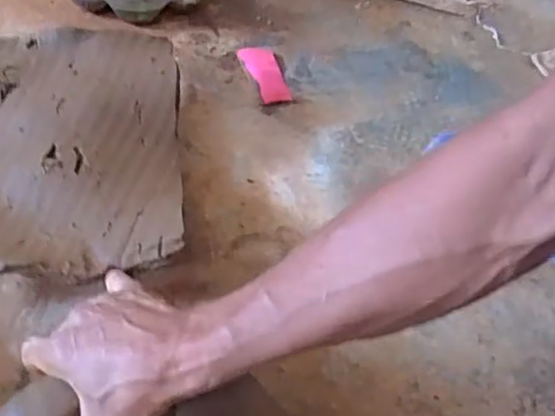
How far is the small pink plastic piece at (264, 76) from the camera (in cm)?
79.0
